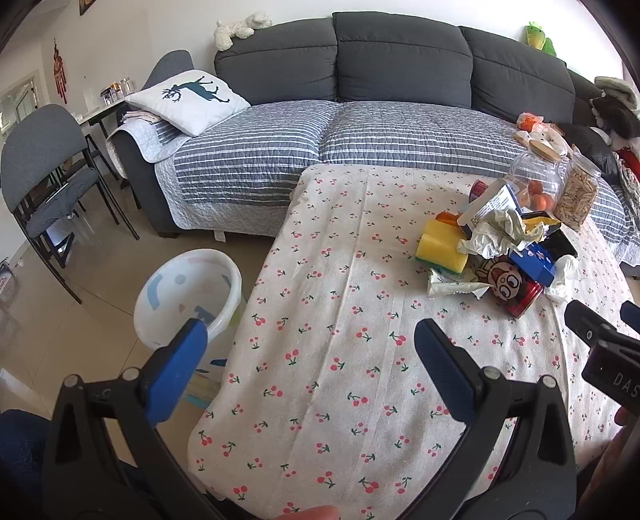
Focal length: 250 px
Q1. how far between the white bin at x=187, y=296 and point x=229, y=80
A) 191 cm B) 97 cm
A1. B

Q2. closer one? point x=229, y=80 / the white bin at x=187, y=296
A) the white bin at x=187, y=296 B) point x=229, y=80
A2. A

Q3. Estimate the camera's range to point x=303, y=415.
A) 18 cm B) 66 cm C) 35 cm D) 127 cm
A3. A

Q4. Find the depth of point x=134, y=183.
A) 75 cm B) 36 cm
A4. A

